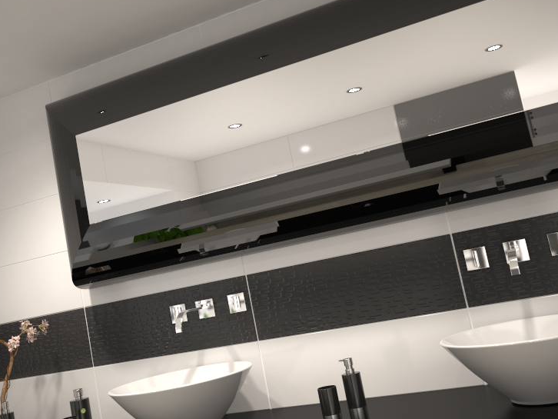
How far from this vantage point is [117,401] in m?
2.47

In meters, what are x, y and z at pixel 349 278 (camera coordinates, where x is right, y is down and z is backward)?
(0.28, 0.27, -2.70)

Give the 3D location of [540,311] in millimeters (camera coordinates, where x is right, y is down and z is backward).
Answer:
(919, 359, -2446)

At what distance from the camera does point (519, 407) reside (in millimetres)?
2086

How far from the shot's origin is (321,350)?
8.99 ft

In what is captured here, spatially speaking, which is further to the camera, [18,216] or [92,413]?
[18,216]

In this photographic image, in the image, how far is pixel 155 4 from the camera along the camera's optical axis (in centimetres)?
271

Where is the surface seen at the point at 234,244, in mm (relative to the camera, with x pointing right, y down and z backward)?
(-180, 138, -2710)

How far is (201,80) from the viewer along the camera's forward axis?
2.69 meters

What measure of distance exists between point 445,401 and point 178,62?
1.65m

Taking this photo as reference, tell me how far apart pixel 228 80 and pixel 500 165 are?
3.47 feet

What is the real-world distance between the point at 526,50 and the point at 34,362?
2.58 m

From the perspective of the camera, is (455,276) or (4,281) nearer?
(455,276)

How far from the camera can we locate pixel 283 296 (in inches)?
110

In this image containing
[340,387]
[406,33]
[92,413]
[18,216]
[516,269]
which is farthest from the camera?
[18,216]

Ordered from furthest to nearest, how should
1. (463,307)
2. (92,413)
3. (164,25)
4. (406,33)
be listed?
(92,413) > (164,25) > (463,307) > (406,33)

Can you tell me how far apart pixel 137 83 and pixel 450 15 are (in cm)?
128

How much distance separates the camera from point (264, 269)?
9.33 ft

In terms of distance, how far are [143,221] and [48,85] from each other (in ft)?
3.36

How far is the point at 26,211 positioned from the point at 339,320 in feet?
5.47

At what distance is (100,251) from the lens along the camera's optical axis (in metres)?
2.87

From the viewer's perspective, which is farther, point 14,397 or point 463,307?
point 14,397

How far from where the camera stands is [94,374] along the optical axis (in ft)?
10.3
